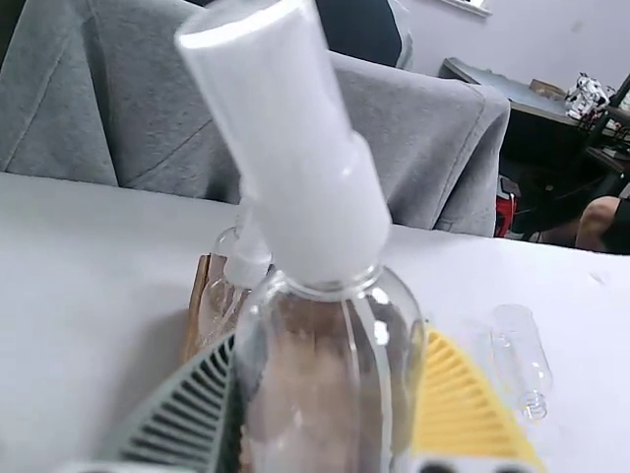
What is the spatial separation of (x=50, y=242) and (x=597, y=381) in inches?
20.07

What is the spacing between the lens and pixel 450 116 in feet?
1.553

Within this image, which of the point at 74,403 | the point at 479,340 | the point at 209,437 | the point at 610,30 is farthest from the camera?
the point at 610,30

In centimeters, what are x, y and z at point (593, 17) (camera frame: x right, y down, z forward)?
(154.1, -122.7, 246.6)

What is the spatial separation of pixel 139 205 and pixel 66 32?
6.52 inches

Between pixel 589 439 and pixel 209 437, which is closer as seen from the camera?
pixel 209 437

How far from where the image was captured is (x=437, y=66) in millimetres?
2586

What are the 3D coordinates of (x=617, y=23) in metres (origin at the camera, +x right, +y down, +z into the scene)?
(1.700, -1.209, 2.488)

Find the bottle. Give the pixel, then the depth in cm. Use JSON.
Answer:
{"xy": [325, 385], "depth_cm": 9.2}

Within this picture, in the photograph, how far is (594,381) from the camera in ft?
1.373

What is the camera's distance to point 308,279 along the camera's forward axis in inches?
3.50

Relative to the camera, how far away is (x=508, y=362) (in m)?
0.409

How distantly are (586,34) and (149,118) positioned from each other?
2.872 m

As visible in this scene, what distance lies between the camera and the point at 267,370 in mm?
97

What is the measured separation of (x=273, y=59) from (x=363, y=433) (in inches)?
2.93

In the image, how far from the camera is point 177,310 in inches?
14.02

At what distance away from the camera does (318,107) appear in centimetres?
7.3

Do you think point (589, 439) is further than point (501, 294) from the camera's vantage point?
No
